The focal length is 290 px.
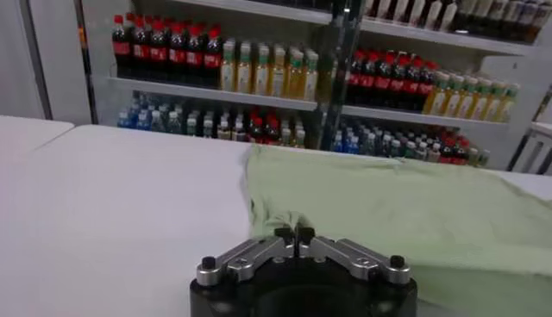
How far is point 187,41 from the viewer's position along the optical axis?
1.156 m

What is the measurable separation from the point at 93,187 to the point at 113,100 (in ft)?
3.379

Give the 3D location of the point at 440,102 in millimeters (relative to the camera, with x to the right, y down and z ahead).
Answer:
(772, -288, 1329)

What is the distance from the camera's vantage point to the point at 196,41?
1.153 meters

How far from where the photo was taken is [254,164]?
494mm

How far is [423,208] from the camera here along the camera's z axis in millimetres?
453

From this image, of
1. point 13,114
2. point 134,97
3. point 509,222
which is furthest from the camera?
point 13,114

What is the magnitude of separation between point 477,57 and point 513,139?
0.511 metres

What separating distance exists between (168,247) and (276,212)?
0.143 meters

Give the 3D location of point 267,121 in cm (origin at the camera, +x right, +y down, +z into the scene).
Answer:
(-3.9, -19.3, 133.5)

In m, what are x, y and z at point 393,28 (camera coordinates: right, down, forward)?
(0.490, -0.560, 1.177)

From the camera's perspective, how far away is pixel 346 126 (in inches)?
59.39

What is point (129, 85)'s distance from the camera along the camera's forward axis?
117.1 centimetres

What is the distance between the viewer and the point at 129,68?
1174mm

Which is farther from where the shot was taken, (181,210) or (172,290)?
(181,210)

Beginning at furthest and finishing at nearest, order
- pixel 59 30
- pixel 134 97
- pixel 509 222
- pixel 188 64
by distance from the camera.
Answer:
pixel 59 30
pixel 134 97
pixel 188 64
pixel 509 222

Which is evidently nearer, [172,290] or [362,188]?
[172,290]

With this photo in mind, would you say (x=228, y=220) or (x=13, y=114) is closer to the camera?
(x=228, y=220)

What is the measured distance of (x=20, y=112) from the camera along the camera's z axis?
1.811m

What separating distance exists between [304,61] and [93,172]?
1027mm

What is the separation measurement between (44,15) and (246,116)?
4.244 feet

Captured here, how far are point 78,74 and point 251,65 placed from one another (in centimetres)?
121.1

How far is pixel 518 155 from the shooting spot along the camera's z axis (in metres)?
1.323
